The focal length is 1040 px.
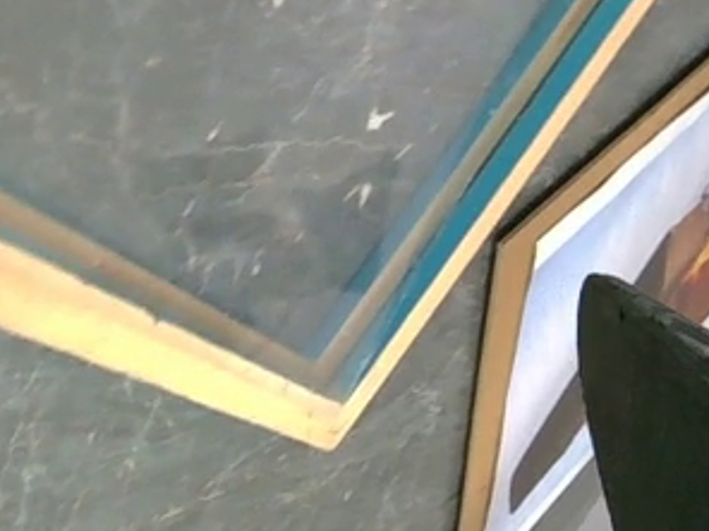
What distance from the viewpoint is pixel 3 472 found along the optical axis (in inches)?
9.31

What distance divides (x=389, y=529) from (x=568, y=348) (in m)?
0.131

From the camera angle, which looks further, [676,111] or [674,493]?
[676,111]

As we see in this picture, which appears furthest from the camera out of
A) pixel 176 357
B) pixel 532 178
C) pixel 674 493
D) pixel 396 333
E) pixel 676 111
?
pixel 676 111

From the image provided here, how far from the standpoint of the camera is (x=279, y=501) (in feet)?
1.198

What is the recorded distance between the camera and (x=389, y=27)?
0.260 m

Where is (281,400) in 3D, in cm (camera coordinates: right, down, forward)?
(-2.0, 3.6, 28.0)

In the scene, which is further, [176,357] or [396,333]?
[396,333]

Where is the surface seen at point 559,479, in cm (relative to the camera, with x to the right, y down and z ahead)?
(12.3, 12.9, 65.2)

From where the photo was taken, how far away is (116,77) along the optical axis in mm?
197

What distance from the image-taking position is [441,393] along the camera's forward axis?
1.414 feet

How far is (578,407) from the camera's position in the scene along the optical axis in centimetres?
60.5

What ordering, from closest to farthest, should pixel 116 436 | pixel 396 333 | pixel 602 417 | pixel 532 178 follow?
1. pixel 602 417
2. pixel 116 436
3. pixel 396 333
4. pixel 532 178

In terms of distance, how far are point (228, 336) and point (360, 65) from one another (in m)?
0.079

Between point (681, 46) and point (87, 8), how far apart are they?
1.035ft

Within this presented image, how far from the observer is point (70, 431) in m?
0.248

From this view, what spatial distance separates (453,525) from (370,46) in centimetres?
35.0

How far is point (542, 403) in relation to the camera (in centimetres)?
53.8

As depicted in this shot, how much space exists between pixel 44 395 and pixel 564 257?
262 mm

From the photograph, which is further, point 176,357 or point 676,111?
point 676,111

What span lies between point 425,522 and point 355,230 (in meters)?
0.247

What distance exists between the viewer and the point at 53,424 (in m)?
0.242

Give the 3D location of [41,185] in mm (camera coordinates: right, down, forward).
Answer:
(-61, -16, 198)
